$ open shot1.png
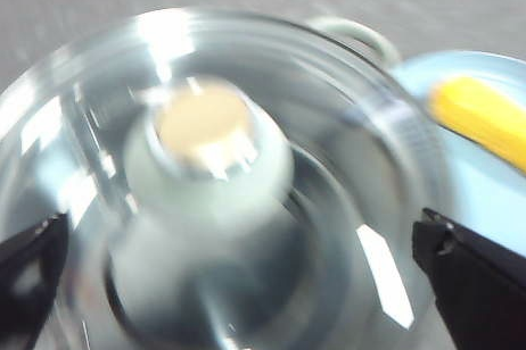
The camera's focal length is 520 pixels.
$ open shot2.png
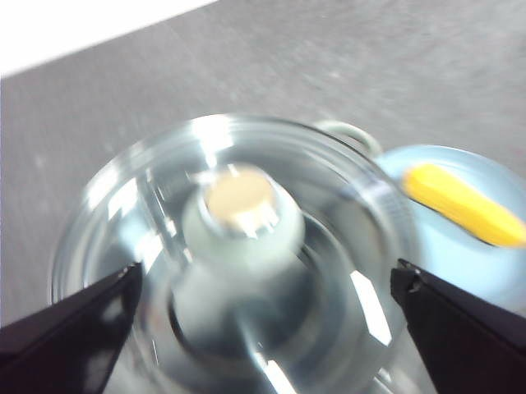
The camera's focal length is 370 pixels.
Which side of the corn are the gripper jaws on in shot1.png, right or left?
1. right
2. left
2
